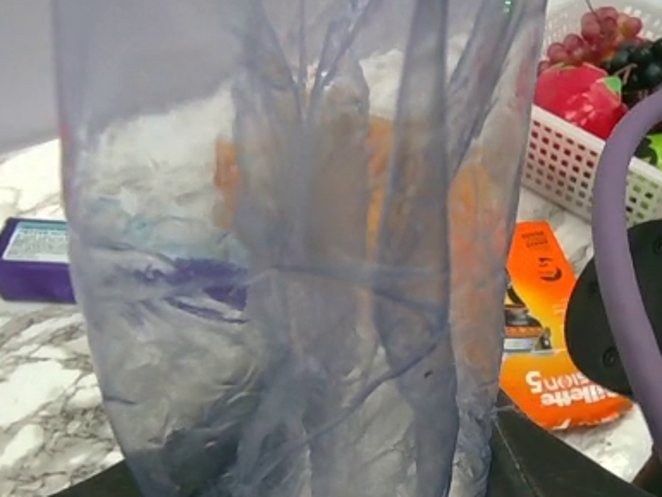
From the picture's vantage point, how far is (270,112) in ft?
0.222

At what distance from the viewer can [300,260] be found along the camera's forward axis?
72 mm

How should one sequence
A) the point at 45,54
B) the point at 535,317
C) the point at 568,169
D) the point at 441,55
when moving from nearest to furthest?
the point at 441,55 → the point at 535,317 → the point at 568,169 → the point at 45,54

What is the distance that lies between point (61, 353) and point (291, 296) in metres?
0.458

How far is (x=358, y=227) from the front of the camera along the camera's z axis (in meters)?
0.072

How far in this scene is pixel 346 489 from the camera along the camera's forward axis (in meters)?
0.084

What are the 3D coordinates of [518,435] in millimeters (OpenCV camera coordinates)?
(28, 28, 97)

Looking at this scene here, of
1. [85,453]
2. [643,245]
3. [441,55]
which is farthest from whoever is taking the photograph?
[85,453]

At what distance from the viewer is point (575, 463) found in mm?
86

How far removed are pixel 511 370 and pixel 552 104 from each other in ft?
0.795

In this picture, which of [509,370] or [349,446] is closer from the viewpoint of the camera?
[349,446]

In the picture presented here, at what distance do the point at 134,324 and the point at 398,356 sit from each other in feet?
0.097

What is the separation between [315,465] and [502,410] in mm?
41

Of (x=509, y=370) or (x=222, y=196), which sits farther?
(x=509, y=370)

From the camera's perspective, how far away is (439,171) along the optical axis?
7.3cm

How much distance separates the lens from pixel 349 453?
0.082 meters

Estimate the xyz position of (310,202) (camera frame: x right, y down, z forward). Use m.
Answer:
(-0.002, -0.005, 0.070)

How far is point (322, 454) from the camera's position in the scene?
0.267 ft

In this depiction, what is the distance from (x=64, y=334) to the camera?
1.635 feet

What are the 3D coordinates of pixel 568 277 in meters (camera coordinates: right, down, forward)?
(0.186, 0.023, 0.512)

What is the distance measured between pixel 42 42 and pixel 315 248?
0.594 meters

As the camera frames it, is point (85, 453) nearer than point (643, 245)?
No
